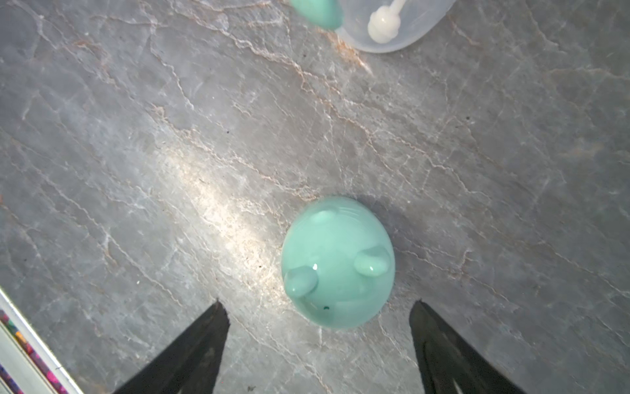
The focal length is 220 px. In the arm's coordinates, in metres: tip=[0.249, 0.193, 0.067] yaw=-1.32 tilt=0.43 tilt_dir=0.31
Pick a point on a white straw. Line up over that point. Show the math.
White straw: pixel (383, 22)
Where the gripper would land: (318, 308)
Offset right in the image ≈ 0.037 m
Offset up in the image ≈ 0.143 m
Image right, in the arm's axes = (cos(yaw), sin(yaw)) = (cos(-1.32), sin(-1.32)) = (0.248, -0.969)
Image up, in the arm's axes = (-sin(yaw), cos(yaw)) = (0.969, 0.248)
Move = offset right × image right + offset up × image up = 0.037 × (0.248, -0.969) + 0.143 × (0.969, 0.248) = (0.148, 0.000) m
New position = tip + move = (0.249, 0.193) + (0.148, 0.000) = (0.397, 0.193) m
Length of the move = √(0.148² + 0.000²) = 0.148 m
Lined up already (within 0.02 m)? 0.148 ≥ 0.02, so no
